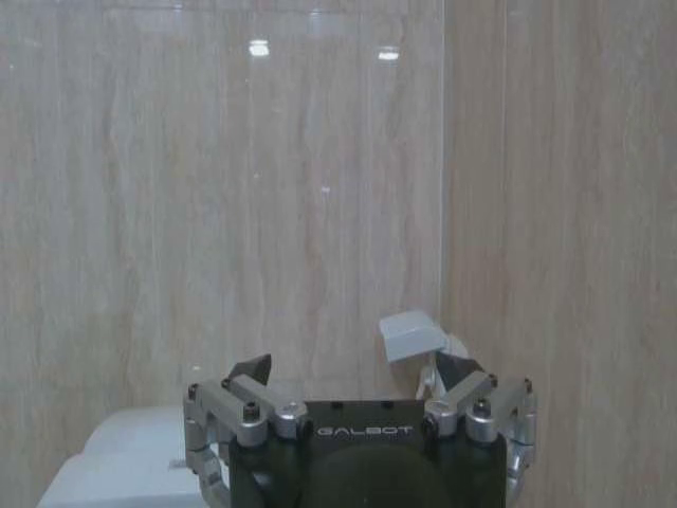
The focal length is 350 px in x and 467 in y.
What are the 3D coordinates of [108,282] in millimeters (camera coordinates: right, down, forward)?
(-492, 38, 703)

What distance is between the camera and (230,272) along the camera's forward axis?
724mm

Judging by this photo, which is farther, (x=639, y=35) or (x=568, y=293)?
(x=568, y=293)

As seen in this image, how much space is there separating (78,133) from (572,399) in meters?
0.91

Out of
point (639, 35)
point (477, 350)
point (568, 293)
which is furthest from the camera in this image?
point (477, 350)

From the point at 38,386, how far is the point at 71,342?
0.309ft

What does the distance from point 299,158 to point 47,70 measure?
1.733ft

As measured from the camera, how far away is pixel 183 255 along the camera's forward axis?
2.348ft

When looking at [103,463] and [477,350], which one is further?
[477,350]

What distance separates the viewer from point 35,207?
0.69 m

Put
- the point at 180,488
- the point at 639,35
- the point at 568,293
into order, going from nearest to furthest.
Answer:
the point at 639,35 → the point at 568,293 → the point at 180,488

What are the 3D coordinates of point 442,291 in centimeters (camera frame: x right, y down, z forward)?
(21.2, 5.4, 73.0)

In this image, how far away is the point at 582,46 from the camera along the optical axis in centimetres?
33.8

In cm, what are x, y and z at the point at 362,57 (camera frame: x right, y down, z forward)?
(3.9, -31.7, 71.8)

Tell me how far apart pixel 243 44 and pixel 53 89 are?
1.290 feet

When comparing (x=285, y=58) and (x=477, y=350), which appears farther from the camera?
(x=285, y=58)

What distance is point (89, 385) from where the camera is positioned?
702 mm

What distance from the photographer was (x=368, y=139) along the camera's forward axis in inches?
28.67

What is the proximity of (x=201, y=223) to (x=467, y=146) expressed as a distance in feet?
1.77

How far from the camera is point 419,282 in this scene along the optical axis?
29.19 inches

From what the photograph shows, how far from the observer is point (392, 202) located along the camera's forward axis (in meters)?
0.74

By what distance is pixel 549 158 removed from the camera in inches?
15.16

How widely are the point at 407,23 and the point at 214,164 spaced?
1.525 ft
